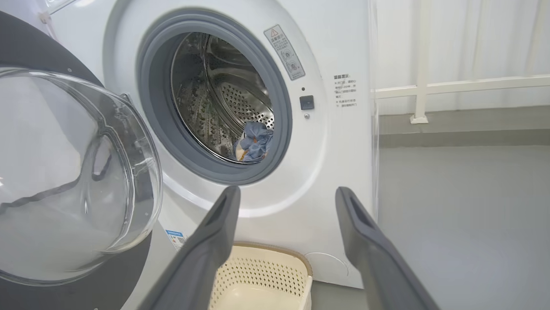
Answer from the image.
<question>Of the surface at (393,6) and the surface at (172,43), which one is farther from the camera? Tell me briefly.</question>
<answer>Farther: the surface at (393,6)</answer>
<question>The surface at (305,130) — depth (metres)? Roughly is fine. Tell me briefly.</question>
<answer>Approximately 0.40 m.</answer>
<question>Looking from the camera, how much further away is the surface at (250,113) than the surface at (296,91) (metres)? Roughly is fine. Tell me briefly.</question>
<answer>By about 0.39 m.</answer>
